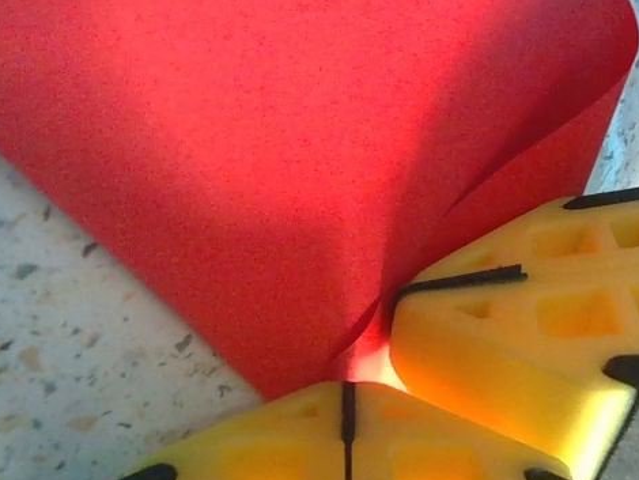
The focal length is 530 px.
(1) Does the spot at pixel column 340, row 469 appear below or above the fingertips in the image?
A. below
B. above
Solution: A
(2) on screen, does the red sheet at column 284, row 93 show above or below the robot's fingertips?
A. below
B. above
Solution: B
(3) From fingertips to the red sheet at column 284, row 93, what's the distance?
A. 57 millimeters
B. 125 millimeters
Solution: A
